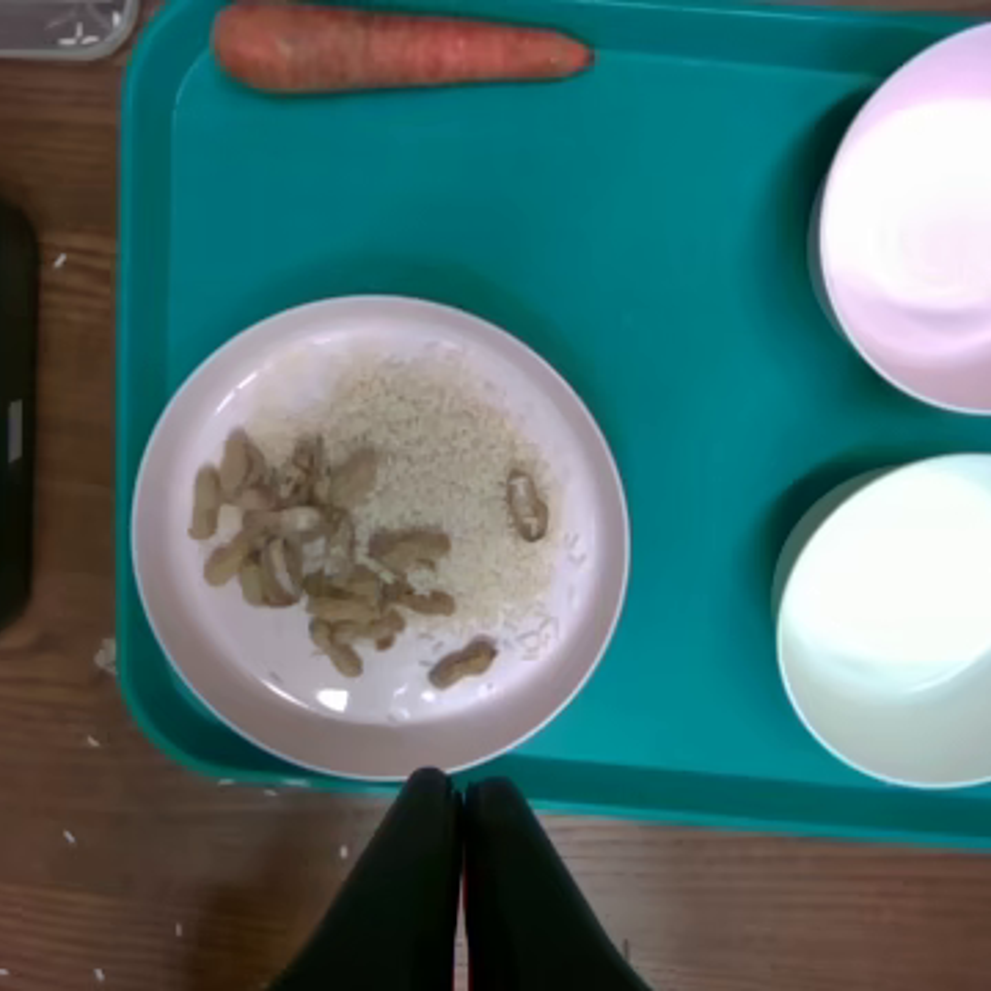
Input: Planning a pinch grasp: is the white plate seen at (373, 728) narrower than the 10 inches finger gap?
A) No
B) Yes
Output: B) Yes
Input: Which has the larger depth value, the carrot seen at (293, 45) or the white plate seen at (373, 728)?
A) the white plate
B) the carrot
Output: A) the white plate
